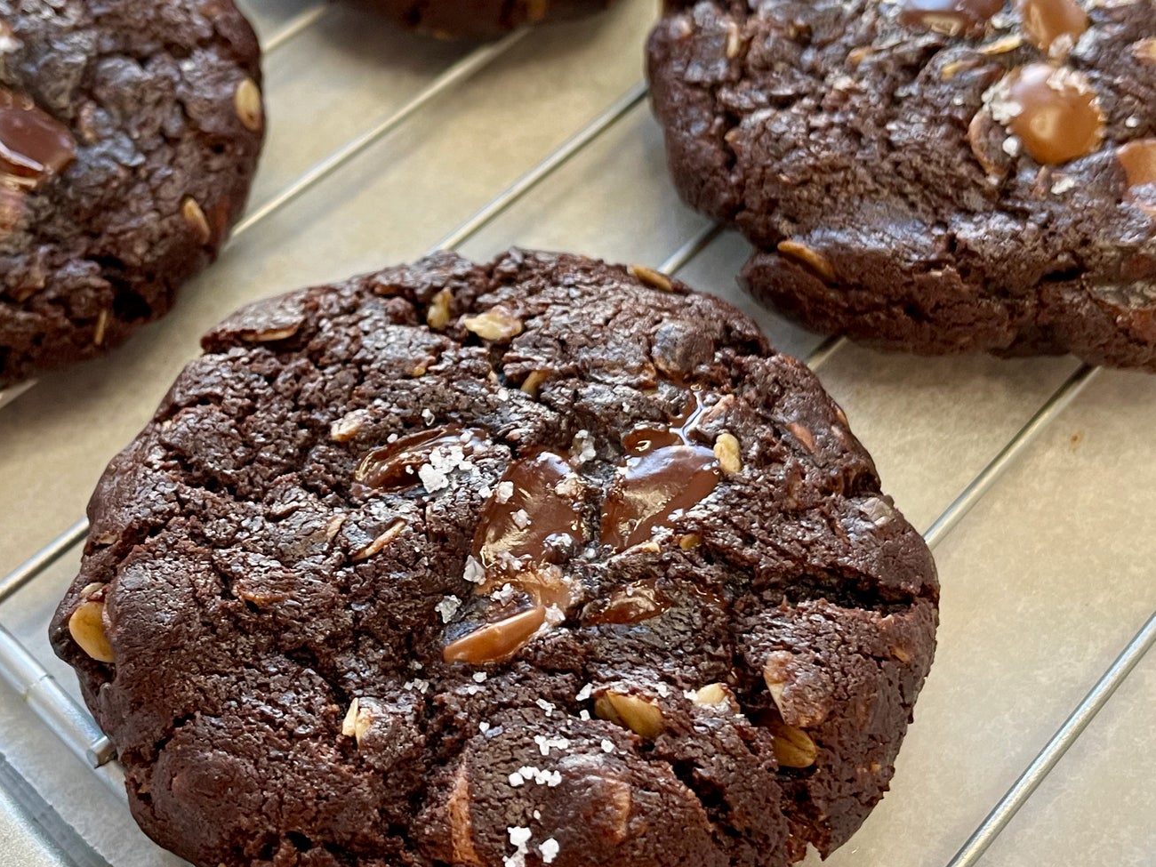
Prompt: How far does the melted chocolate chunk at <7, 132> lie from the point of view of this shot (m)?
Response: Approx. 0.245 m.

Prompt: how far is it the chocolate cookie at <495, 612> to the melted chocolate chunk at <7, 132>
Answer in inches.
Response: Approx. 3.6 in.

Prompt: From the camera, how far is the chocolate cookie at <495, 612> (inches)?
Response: Approx. 8.3 in.

